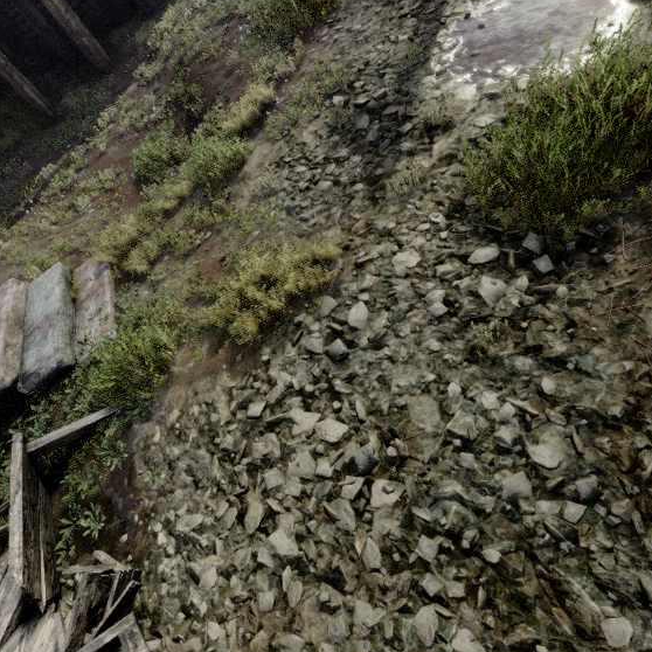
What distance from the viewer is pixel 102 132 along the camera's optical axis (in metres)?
10.1

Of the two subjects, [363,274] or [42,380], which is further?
[42,380]

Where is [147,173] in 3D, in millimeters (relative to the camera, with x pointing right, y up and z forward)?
(-3831, 3242, 8079)

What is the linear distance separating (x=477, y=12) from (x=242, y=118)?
12.4 feet

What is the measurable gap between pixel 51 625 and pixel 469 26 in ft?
26.6

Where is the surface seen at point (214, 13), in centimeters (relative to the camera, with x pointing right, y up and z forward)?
(-282, 780, 972)

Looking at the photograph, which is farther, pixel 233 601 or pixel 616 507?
pixel 233 601

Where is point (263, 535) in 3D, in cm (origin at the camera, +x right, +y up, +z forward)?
(-52, -175, 300)

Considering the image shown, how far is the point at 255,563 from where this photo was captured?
9.59ft

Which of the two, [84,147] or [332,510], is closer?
[332,510]

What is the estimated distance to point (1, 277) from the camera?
7.52 m

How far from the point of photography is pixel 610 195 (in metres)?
3.28

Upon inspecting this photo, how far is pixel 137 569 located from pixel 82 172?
977cm

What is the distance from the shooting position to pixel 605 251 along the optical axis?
307cm

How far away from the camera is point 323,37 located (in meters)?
6.80

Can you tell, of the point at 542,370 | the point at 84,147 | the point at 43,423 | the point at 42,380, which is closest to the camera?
the point at 542,370

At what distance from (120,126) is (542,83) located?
10190mm

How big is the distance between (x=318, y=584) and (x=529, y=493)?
5.37 feet

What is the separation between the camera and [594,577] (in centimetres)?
216

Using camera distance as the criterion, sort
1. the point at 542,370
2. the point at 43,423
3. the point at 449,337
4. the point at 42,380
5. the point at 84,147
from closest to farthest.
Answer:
the point at 542,370
the point at 449,337
the point at 43,423
the point at 42,380
the point at 84,147

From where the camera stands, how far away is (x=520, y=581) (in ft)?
7.45

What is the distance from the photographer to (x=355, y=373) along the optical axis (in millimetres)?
3390

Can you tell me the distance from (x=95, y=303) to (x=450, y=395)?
17.8ft
